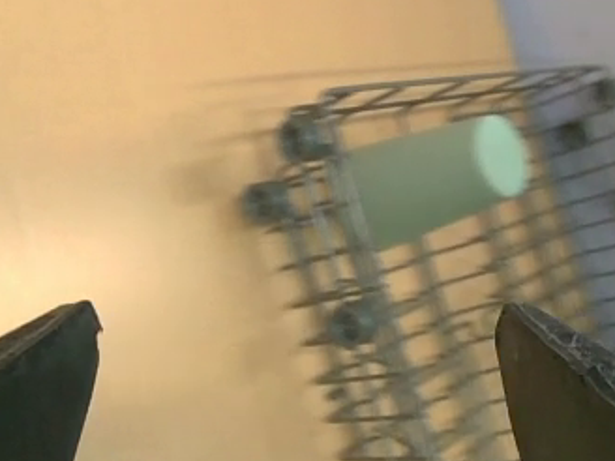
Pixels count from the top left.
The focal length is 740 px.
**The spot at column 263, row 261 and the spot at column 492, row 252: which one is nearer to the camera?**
spot at column 263, row 261

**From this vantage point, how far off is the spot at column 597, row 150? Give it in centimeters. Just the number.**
79.8

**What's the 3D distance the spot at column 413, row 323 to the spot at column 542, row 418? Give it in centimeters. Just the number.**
49.7

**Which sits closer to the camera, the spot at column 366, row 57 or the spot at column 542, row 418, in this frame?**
spot at column 542, row 418

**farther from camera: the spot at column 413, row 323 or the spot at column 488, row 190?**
spot at column 413, row 323

